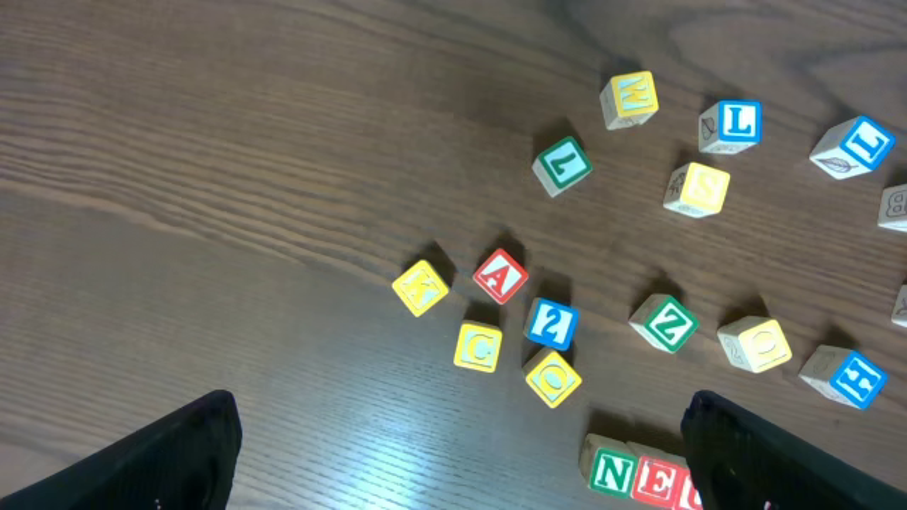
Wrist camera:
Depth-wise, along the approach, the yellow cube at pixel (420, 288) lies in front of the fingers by 21.2 centimeters.
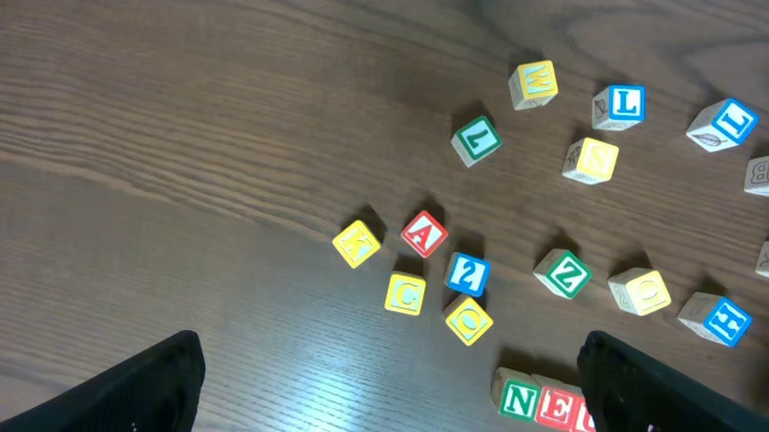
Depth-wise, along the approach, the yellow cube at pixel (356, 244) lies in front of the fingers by 21.2 centimeters.
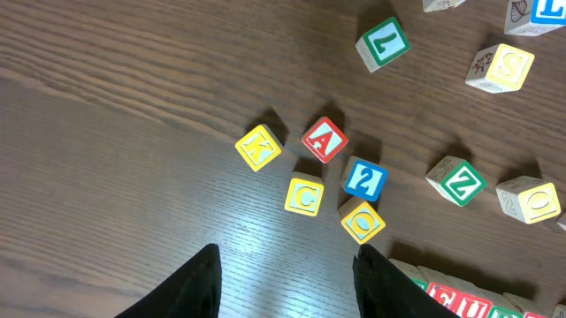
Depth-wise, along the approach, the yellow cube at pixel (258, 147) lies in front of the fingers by 15.6 centimeters.
